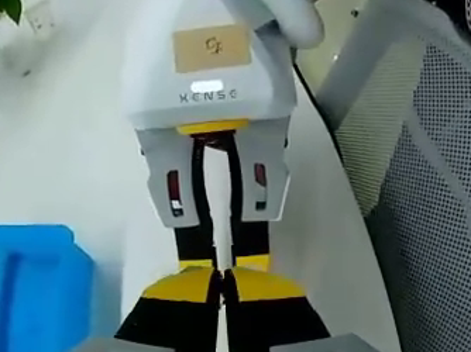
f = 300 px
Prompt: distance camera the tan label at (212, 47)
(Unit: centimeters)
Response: The depth is 9.5 cm.

